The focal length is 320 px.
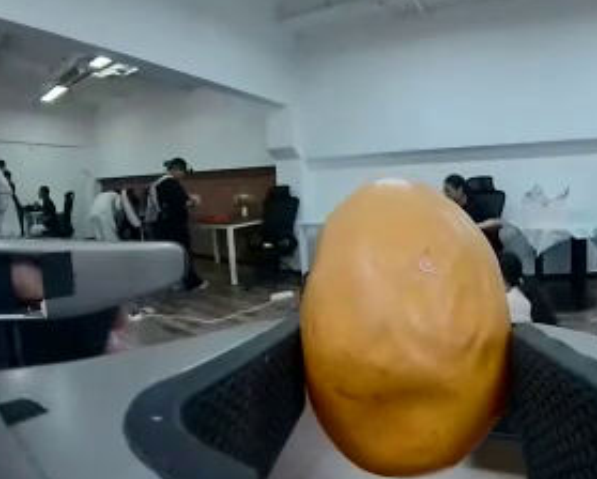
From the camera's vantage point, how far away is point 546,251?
2733 mm

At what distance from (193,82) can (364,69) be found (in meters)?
1.99

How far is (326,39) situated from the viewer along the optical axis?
3.78 metres

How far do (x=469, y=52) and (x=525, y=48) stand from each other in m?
0.63

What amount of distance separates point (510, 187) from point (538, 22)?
188.7 centimetres

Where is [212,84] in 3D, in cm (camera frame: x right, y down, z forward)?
(-95.5, -154.5, 321.2)

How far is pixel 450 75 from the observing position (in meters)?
2.98

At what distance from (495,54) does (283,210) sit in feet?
10.32

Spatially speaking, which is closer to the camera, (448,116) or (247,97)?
(448,116)

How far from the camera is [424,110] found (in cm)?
323.8

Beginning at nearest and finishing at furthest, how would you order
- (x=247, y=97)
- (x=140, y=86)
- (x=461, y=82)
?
(x=461, y=82)
(x=247, y=97)
(x=140, y=86)

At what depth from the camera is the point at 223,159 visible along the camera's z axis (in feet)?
16.60

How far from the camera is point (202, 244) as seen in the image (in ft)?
18.79

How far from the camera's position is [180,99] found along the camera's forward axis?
545.9cm

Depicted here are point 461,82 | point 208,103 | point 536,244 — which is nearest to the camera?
point 536,244

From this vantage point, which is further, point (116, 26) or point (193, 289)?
point (193, 289)

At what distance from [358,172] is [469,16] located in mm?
2317

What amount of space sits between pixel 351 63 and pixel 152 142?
419.6 centimetres

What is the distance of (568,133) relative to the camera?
2384mm

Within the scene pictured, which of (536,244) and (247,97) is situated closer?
(536,244)

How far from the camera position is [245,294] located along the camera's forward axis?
3.95 metres

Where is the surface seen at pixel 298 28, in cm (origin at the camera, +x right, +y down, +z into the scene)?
(-14.4, -277.5, 385.0)

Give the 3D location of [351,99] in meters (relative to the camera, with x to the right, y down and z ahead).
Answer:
(0.601, -1.718, 3.731)
